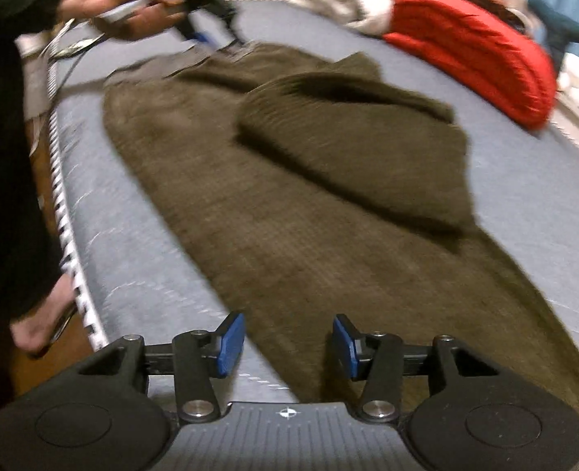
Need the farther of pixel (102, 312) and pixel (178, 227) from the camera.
Pixel (178, 227)

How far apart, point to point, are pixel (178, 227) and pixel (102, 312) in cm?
8.8 cm

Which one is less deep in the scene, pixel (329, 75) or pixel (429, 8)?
Pixel (329, 75)

